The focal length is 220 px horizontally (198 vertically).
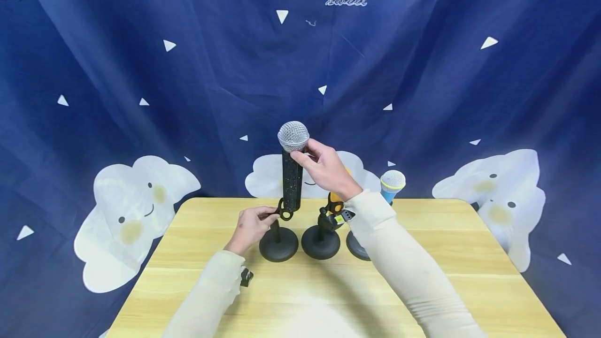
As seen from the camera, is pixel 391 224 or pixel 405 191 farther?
pixel 405 191

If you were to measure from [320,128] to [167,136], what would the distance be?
44.8 cm

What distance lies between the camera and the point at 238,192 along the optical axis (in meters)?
0.771

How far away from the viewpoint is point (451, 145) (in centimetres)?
60.5

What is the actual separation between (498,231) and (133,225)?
40.54 inches

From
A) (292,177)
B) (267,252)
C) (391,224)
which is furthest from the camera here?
(267,252)

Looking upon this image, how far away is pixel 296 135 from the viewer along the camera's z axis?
1.147 ft

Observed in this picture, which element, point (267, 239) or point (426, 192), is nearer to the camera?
point (267, 239)

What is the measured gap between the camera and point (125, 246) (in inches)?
22.07

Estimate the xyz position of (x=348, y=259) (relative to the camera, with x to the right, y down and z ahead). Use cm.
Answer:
(12.4, 27.7, 60.2)

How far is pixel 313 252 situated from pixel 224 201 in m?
0.376

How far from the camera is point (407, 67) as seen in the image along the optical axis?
18.03 inches

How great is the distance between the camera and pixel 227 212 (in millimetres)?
734

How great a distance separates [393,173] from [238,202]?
1.762 feet

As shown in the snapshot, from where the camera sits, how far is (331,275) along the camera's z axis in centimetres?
57.4

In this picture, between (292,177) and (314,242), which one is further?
(314,242)

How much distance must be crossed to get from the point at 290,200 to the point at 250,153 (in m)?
0.272

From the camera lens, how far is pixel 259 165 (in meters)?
0.703

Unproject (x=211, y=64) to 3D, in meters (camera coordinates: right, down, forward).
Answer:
(-0.197, -0.250, 0.476)

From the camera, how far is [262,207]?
0.507 metres

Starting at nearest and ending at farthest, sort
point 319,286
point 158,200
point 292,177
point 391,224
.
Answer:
point 391,224 → point 292,177 → point 319,286 → point 158,200

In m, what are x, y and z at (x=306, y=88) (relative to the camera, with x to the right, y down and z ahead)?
(0.008, -0.206, 0.508)

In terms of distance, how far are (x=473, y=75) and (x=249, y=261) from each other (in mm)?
735
